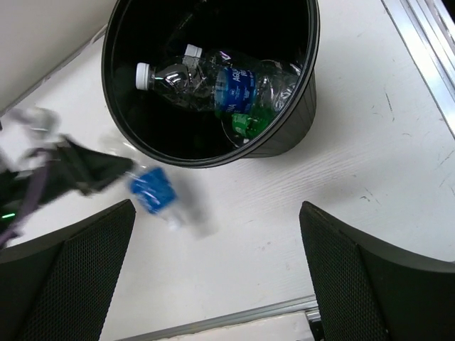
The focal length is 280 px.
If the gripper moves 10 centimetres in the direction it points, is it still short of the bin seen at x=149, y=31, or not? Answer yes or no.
Yes
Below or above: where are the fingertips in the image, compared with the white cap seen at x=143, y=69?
Below
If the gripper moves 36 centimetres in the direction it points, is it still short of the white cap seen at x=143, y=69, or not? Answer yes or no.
No
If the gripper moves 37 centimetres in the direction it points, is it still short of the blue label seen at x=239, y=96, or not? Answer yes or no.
No
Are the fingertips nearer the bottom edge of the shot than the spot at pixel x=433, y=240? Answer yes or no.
No
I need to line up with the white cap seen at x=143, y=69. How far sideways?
9.8 centimetres left
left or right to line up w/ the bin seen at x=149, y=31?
Left
